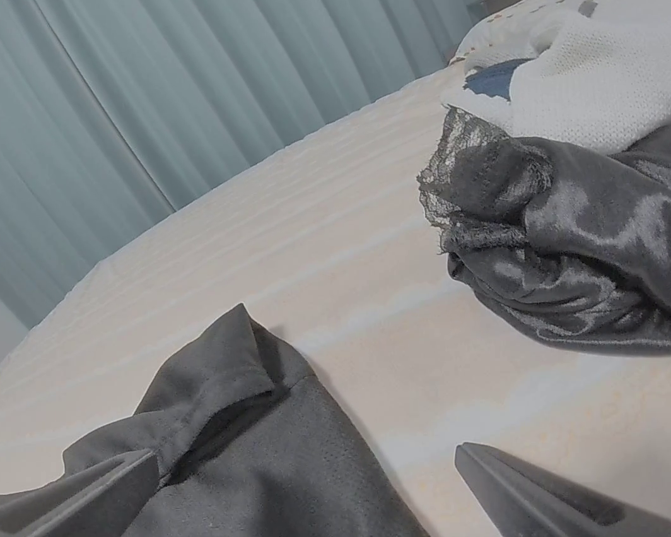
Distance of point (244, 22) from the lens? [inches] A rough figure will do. 42 inches.
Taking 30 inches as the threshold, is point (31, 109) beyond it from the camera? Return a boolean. True
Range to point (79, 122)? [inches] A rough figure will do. 46 inches.
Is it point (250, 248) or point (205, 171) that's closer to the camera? Point (250, 248).
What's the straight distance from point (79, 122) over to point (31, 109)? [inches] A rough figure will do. 12 inches.
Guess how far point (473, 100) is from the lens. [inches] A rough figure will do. 8 inches.
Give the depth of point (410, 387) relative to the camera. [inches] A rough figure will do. 5 inches.
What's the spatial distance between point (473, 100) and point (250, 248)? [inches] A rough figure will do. 10 inches.
